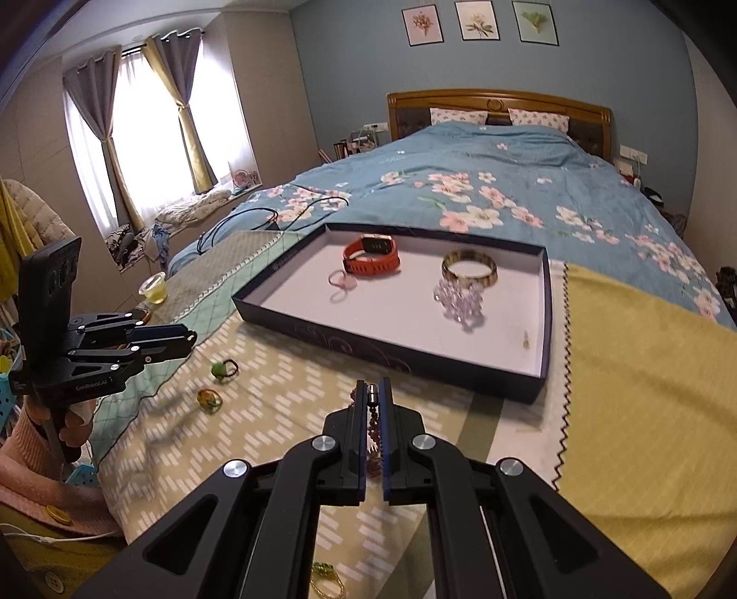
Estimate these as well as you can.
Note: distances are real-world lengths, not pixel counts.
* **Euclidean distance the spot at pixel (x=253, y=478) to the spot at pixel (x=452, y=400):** 15.4 centimeters
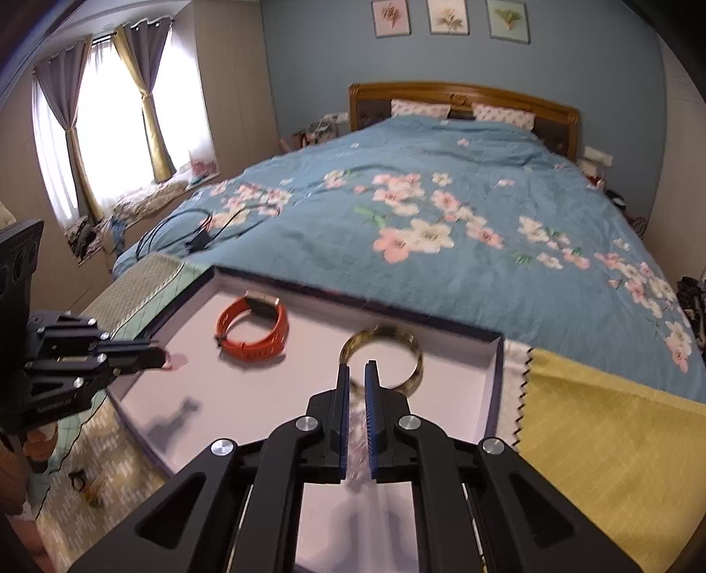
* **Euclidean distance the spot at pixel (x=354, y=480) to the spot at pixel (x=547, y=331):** 31.1 centimeters
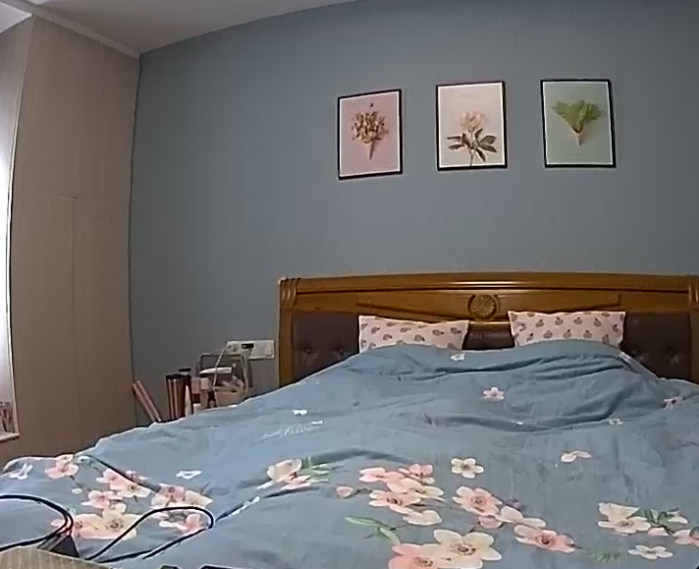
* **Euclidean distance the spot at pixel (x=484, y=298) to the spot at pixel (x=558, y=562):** 180.8 centimeters
